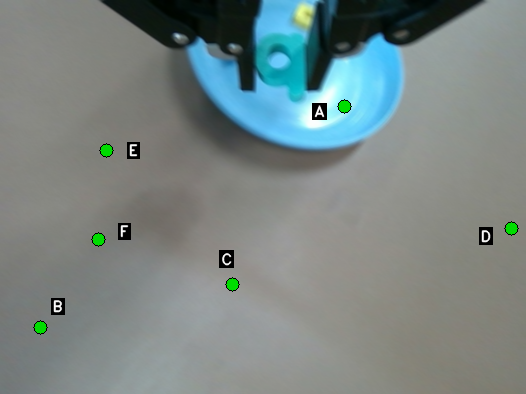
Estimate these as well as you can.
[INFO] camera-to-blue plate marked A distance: 29 centimetres.
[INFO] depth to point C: 23 centimetres.
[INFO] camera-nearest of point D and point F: Point F.
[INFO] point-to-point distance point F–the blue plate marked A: 23 centimetres.
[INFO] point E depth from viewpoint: 23 centimetres.
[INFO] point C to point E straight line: 13 centimetres.
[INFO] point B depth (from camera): 19 centimetres.
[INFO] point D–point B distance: 39 centimetres.
